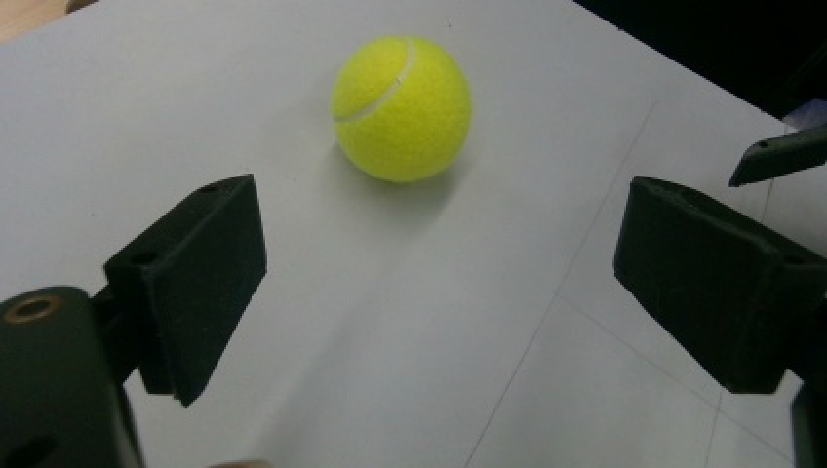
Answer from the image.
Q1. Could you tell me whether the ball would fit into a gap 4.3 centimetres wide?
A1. No

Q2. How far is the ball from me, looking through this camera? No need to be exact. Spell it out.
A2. Seventeen centimetres

